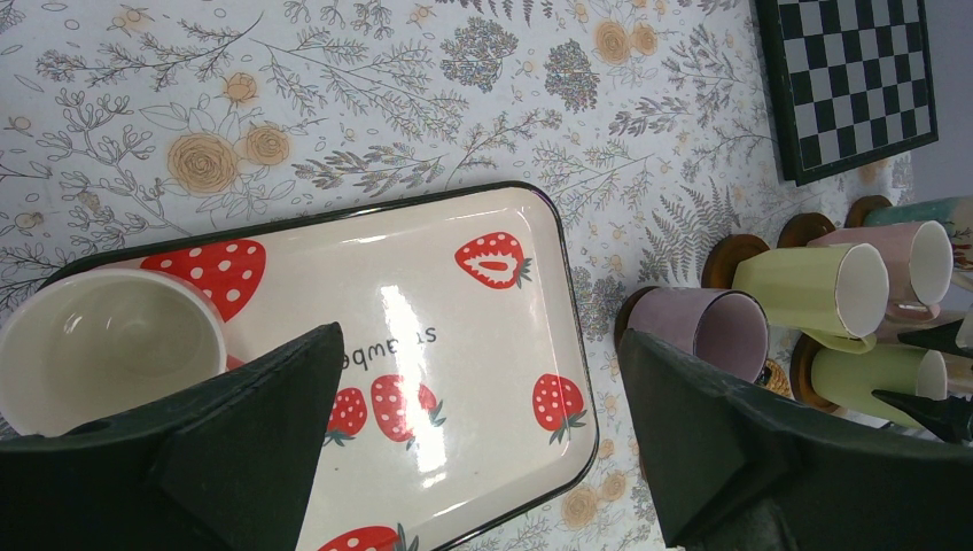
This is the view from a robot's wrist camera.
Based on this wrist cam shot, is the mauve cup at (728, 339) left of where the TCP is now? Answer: no
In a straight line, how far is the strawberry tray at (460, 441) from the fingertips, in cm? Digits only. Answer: 26.8
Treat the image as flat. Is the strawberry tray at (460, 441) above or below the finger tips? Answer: below
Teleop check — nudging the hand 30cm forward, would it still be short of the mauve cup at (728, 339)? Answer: no
